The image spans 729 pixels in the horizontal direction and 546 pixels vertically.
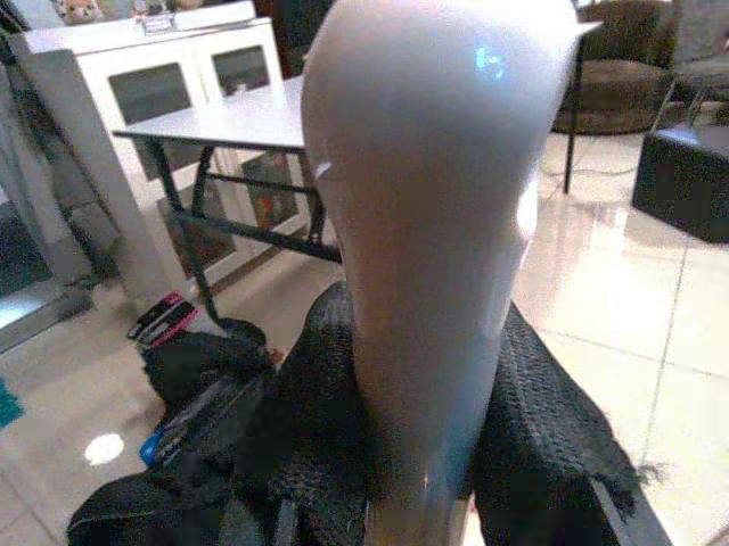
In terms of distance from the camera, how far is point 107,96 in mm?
1195

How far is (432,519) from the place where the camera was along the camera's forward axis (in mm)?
71

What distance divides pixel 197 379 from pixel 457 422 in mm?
905

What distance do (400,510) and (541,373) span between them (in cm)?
3.0

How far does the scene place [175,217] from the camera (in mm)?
1132

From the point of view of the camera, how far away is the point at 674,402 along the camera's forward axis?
0.974 metres

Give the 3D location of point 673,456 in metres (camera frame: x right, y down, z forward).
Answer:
(0.582, 0.348, 0.876)

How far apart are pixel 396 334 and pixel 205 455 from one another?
0.841 metres

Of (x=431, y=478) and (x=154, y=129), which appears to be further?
(x=154, y=129)

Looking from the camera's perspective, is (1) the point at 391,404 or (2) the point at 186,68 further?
(2) the point at 186,68

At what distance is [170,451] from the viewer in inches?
31.68

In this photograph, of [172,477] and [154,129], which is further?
[154,129]

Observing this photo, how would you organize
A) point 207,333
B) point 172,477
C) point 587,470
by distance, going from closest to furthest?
point 587,470 < point 172,477 < point 207,333

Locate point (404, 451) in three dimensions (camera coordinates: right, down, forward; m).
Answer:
(0.005, 0.024, 0.063)

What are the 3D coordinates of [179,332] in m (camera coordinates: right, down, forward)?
(-0.377, 0.119, 0.933)

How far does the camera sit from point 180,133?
2.977 ft

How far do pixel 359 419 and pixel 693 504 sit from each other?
3.291 ft

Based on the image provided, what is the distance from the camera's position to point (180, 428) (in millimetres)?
822

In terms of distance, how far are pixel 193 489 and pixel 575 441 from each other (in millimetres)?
649

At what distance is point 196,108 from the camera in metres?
1.125

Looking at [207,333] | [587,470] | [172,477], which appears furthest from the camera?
[207,333]

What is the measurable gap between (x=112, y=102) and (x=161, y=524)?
1.081 metres

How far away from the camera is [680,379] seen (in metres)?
1.022
